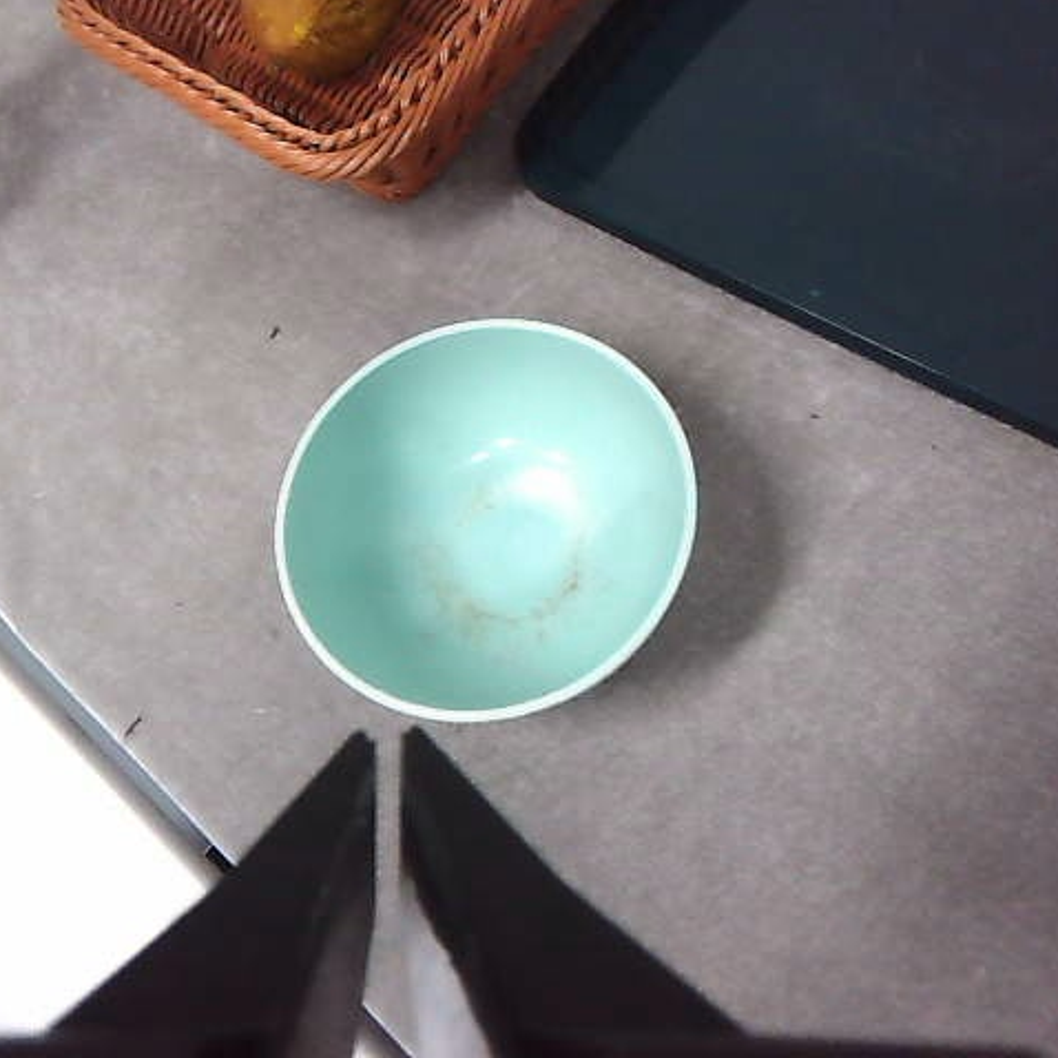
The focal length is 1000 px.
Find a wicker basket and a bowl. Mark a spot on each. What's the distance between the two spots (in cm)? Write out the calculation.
Wicker basket: pixel (377, 129), depth ≈ 32.5 cm
Bowl: pixel (485, 505), depth ≈ 33.1 cm
Difference across the image ≈ 12.7 cm
Depth difference = 33.1 − 32.5 = 0.6 cm
Straight-line distance = √(difference across the image² + depth difference²) = √(12.7² + 0.6²) = 12.7 cm
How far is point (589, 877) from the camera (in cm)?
28.8
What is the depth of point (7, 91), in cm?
48.5
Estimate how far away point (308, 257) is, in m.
0.39
